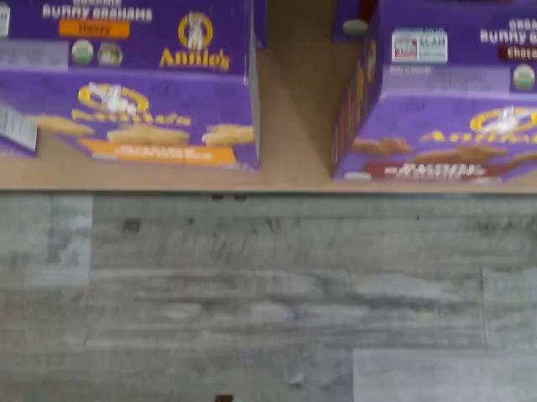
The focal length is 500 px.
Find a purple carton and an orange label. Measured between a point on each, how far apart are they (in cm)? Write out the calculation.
Purple carton: pixel (135, 79), depth: about 23.4 cm
Orange label: pixel (118, 29), depth: about 22.9 cm
Difference in the image plane: about 2.2 cm
Depth difference = 23.4 - 22.9 = 0.5 cm
Total distance = sqrt(difference in the image plane^2 + depth difference^2) = sqrt(2.2^2 + 0.5^2) = 2.3 cm
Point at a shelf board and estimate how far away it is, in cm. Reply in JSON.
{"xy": [304, 70], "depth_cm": 43.6}
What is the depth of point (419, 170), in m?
0.37
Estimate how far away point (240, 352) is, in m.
0.47
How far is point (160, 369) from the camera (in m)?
0.47
